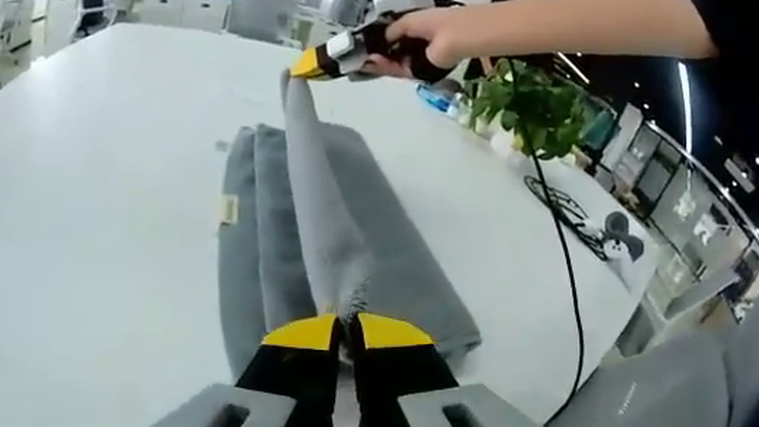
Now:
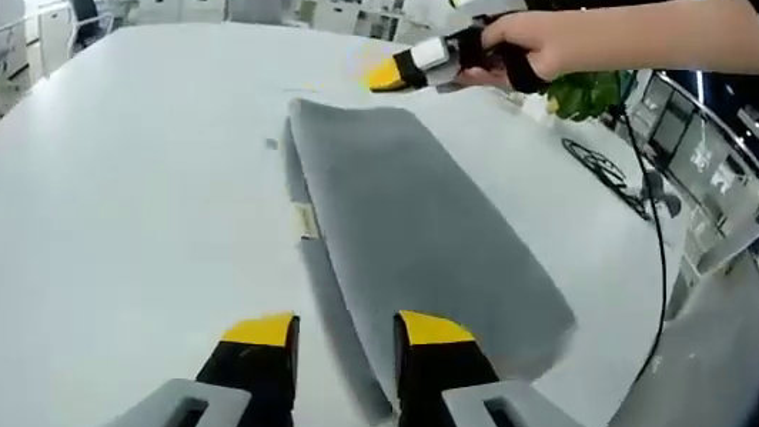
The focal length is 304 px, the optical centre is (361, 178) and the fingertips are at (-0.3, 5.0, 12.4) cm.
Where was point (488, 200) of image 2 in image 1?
[412, 219]
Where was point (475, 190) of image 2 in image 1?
[402, 209]
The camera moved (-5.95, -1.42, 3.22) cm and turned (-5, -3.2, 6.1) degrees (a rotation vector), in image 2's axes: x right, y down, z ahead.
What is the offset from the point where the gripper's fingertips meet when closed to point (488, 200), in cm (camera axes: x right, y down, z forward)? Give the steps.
Match in image 1: (412, 219)
Lens distortion: too large to triangulate
Depth by eye: about 31.4 cm
Right of the camera: about 14.1 cm
Down from the camera: about 2.5 cm
From the fingertips = (right, down, depth) - fingertips = (14.1, 2.5, 31.4) - (-0.3, 5.0, 12.4) = (14.4, -2.5, 19.0) cm
Between the fingers? no
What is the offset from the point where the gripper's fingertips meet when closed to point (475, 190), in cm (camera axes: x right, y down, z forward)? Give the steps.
Match in image 1: (402, 209)
Lens distortion: too large to triangulate
Depth by eye: about 32.6 cm
Right of the camera: about 13.0 cm
Down from the camera: about 1.4 cm
From the fingertips = (right, down, depth) - fingertips = (13.0, 1.4, 32.6) - (-0.3, 5.0, 12.4) = (13.3, -3.6, 20.2) cm
Between the fingers? no
